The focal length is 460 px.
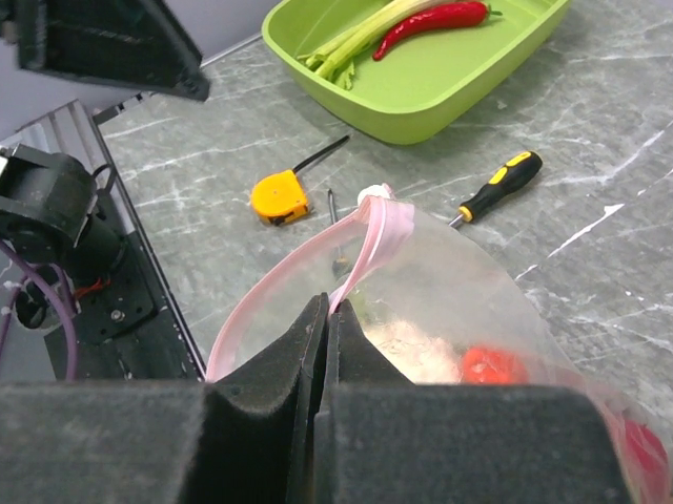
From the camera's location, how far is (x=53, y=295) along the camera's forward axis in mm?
455

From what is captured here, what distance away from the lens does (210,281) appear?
48.2cm

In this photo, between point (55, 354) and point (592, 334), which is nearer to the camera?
point (592, 334)

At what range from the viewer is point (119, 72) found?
227 millimetres

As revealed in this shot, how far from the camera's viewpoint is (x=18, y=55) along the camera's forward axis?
0.668 ft

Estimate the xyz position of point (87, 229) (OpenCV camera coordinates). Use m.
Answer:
(-0.246, -0.022, 0.456)

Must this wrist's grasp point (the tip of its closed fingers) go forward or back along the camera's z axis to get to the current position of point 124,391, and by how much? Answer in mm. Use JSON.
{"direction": "back", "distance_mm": 116}

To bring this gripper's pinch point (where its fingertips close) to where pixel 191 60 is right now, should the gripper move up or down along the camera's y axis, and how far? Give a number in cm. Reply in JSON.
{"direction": "up", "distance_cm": 11.8}

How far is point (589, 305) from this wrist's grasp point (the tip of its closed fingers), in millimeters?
345

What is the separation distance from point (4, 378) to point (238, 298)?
0.815ft

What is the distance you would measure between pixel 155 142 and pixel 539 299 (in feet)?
1.65

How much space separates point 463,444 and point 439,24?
666 mm

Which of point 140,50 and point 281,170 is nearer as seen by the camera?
point 140,50

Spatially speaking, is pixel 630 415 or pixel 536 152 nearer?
pixel 630 415

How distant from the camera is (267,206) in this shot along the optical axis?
0.49 metres

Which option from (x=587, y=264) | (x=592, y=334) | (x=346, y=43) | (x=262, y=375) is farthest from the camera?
(x=346, y=43)

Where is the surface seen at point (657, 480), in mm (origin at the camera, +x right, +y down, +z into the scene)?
(230, 164, 319)

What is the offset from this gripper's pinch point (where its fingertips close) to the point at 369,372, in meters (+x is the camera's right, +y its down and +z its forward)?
(0.008, 0.004, -0.065)

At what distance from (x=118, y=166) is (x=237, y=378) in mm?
589

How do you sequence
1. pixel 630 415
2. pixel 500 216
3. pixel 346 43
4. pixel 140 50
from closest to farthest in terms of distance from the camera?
pixel 140 50, pixel 630 415, pixel 500 216, pixel 346 43

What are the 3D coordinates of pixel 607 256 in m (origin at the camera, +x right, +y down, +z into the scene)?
(0.256, 0.004, 0.423)

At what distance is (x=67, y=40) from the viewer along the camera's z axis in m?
0.21

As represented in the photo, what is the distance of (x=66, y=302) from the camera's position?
48.7 cm

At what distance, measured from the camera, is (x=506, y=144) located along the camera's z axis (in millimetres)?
506

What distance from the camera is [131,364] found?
44.9 cm

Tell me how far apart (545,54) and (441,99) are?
0.22m

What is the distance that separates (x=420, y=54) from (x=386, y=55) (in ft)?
0.15
